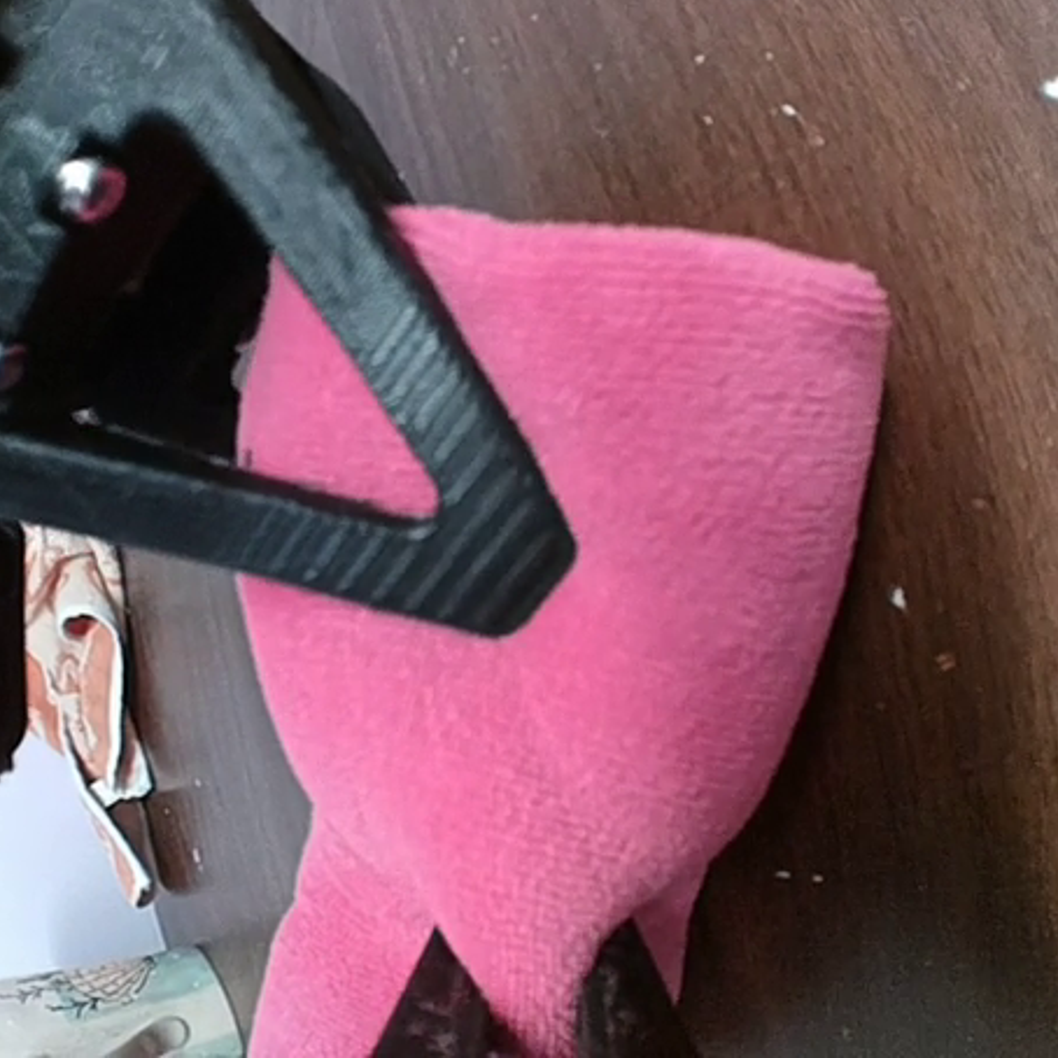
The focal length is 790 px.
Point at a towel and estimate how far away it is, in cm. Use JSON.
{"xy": [532, 788], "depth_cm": 7.6}
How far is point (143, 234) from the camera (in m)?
0.07
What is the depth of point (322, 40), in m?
0.19
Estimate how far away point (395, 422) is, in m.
0.07
